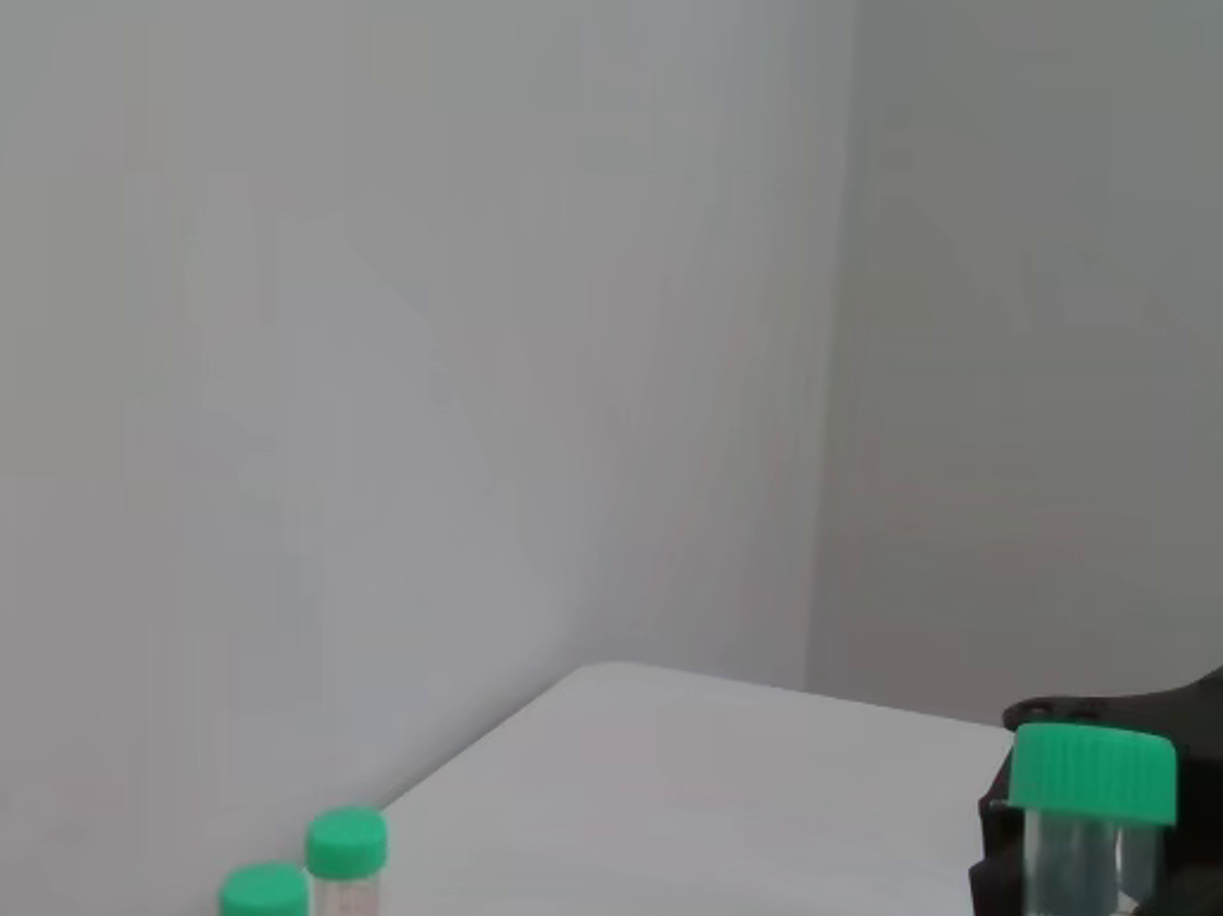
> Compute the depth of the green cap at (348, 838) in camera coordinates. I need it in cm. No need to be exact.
Roughly 38 centimeters
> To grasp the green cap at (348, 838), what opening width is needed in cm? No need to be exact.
Roughly 2 centimeters
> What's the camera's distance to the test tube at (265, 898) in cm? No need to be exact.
Roughly 35 centimeters
